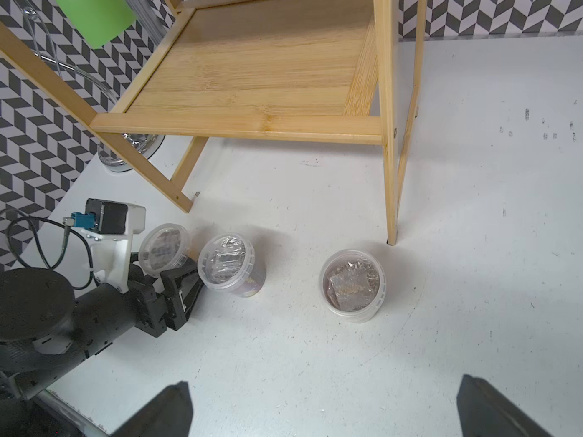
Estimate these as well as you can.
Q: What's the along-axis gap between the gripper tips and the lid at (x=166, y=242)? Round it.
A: approximately 10 in
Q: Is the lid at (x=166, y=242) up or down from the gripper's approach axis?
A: down
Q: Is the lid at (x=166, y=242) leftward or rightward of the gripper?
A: left
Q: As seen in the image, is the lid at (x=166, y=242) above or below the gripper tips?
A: above
